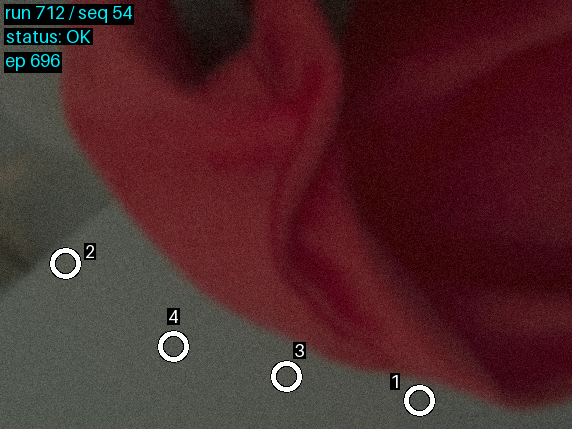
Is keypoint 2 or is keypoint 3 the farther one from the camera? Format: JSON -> {"answer": "keypoint 2"}
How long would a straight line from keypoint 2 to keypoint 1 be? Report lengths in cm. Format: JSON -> {"answer_cm": 73.8}
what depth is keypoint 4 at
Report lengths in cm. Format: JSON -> {"answer_cm": 76.6}
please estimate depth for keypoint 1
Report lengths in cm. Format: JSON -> {"answer_cm": 56.2}
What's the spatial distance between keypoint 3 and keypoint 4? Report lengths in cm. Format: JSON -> {"answer_cm": 19.1}
